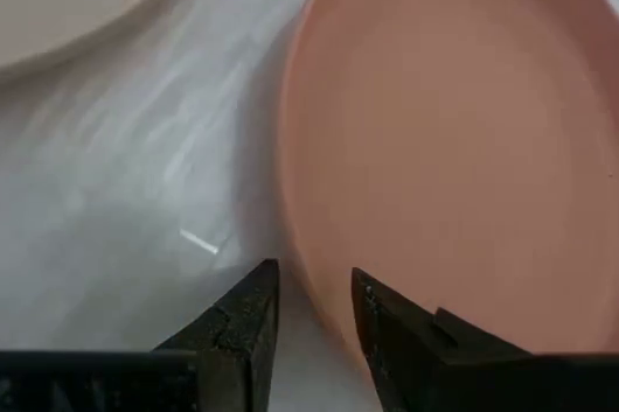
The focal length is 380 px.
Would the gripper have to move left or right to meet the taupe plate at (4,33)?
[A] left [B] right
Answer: A
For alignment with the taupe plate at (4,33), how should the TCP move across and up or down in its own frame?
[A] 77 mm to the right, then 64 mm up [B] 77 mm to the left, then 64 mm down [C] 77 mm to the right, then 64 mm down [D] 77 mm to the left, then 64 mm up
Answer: D
